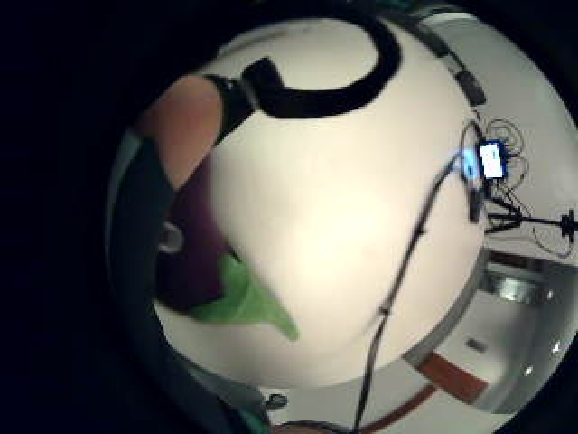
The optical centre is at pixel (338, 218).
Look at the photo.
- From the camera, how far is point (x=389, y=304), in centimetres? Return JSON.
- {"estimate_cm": 20}
